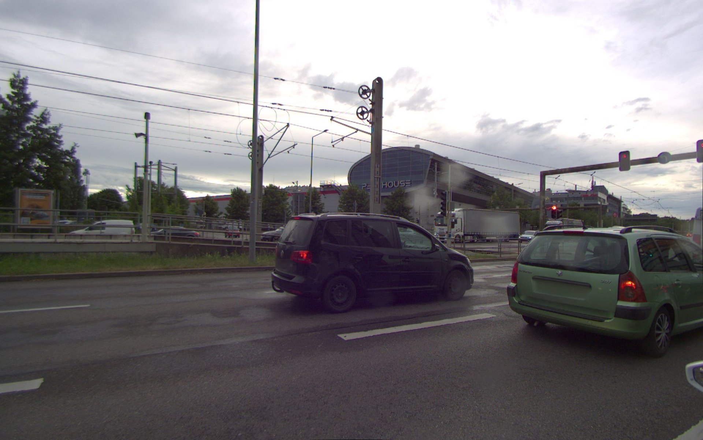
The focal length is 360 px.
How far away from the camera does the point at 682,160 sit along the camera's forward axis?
1831 centimetres

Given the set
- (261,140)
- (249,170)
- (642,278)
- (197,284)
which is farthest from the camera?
(261,140)

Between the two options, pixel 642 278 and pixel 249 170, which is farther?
pixel 249 170

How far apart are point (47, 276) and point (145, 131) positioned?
17.2 feet

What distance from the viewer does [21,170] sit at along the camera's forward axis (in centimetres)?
2647

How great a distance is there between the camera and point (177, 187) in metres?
51.1

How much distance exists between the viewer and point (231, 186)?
77.7 m

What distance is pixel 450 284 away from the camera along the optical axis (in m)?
7.29

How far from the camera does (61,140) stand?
101ft

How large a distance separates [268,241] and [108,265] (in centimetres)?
635

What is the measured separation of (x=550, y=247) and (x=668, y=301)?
151cm

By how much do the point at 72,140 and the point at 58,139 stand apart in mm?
2251

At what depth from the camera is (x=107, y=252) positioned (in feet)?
35.7

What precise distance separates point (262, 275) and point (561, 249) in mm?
4474

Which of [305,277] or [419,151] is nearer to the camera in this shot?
[305,277]

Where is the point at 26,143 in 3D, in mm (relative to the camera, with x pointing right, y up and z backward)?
(-25991, 6033, -28619)

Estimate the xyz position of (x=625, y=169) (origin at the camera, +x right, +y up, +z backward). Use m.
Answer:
(14.88, 2.78, -19.79)

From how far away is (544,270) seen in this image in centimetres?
478

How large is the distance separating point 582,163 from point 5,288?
2612 cm

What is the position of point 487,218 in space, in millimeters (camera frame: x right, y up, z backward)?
(17353, 509, -46854)

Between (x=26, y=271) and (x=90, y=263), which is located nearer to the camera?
(x=26, y=271)

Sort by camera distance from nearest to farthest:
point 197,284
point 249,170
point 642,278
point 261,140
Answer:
point 642,278 < point 197,284 < point 249,170 < point 261,140

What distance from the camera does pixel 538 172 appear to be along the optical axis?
24410 millimetres
